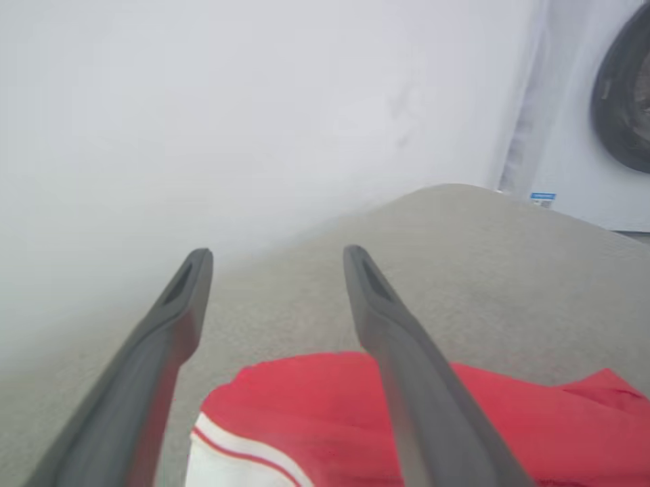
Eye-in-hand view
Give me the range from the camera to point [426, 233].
0.475 m

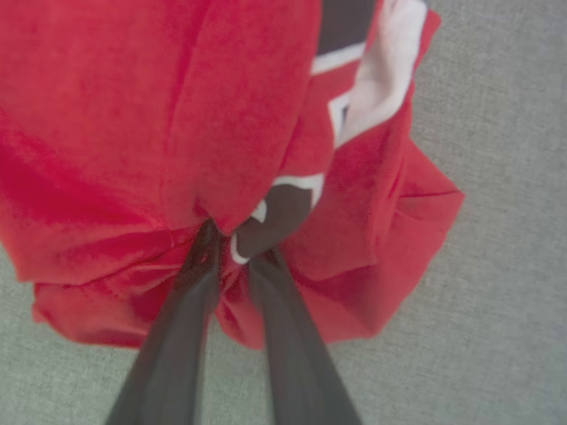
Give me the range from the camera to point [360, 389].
0.135 m

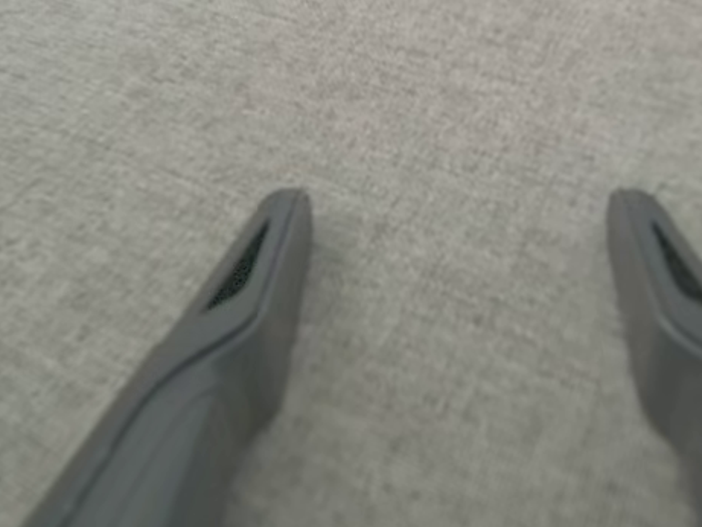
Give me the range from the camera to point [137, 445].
0.075 m

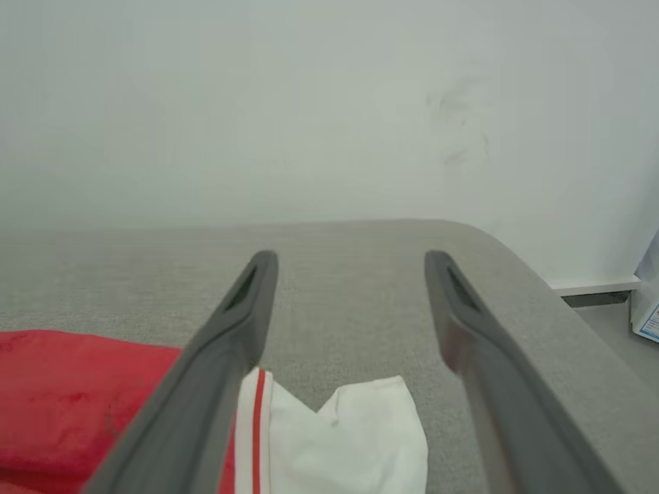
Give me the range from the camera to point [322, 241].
0.393 m

